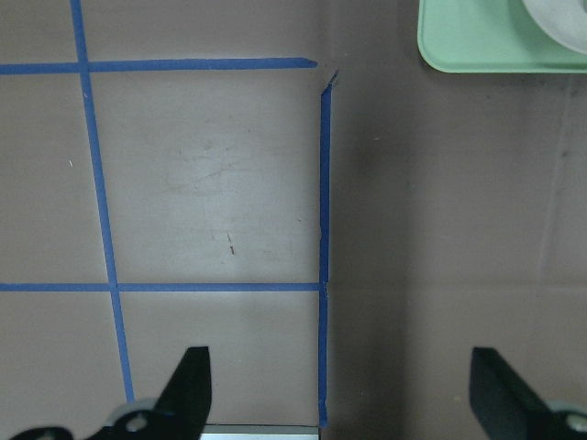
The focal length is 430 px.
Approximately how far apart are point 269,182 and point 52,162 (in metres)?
0.233

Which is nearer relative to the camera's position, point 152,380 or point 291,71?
point 291,71

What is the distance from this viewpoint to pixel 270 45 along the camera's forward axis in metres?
0.420

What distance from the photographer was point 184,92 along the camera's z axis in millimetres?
434

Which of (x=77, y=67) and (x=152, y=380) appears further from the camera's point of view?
(x=152, y=380)

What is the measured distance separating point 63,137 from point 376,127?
12.91 inches

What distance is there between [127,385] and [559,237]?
0.542 m

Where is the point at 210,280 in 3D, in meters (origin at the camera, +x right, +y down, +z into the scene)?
(-0.105, 0.071, 0.495)

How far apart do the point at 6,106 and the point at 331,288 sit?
396 millimetres

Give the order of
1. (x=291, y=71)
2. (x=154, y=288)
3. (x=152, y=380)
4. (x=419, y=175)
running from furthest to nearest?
(x=152, y=380) > (x=154, y=288) > (x=419, y=175) > (x=291, y=71)

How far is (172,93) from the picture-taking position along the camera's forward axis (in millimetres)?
435

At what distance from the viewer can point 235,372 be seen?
20.88 inches

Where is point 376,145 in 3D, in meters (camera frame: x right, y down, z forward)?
(0.078, -0.077, 0.447)

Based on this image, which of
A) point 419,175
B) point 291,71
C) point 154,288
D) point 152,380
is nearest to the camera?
point 291,71

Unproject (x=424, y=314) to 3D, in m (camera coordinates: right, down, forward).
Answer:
(0.144, 0.112, 0.502)

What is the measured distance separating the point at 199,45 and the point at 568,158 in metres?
0.394

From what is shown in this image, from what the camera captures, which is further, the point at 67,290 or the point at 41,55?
the point at 67,290

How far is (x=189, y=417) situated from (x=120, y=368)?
1.605 feet

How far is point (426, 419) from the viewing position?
1.787ft

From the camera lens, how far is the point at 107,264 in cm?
49.2

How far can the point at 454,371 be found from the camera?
0.523 metres

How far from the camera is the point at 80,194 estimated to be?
0.468 metres

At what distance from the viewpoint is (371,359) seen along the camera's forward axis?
52.1 centimetres
